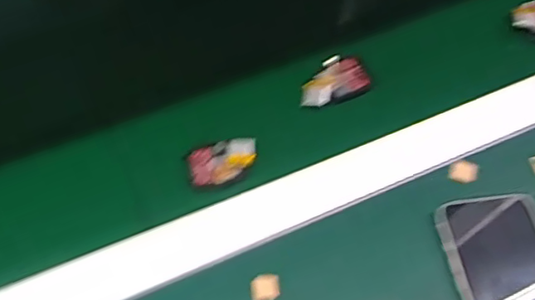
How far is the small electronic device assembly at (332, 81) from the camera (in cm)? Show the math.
Opposite edges: (300, 102), (370, 76)
Real size ≈ 6.3 cm
Apparent size = sqrt((370 - 300)^2 + (102 - 76)^2) = 75 px
Focal length ≈ 560 px
Distance = focal length * real size / apparent size = 560 * 6.3 / 75 = 47.0 cm
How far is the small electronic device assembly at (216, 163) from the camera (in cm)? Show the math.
Opposite edges: (188, 172), (256, 152)
Real size ≈ 5.5 cm
Apparent size = sqrt((256 - 188)^2 + (172 - 152)^2) = 71 px
Distance = focal length * real size / apparent size = 560 * 5.5 / 71 = 43.4 cm
